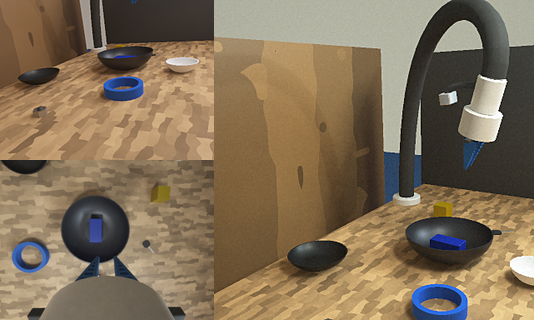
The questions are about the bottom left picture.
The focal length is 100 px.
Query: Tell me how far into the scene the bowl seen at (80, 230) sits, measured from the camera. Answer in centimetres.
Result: About 32.7 cm.
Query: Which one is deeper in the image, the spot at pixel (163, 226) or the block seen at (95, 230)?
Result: The spot at pixel (163, 226).
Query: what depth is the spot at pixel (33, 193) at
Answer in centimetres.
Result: About 30.8 cm.
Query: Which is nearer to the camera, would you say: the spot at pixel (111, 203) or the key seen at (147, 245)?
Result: The spot at pixel (111, 203).
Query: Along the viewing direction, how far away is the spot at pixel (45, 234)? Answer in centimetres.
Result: About 32.3 cm.
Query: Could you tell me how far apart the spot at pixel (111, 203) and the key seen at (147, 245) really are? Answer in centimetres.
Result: About 19.7 cm.
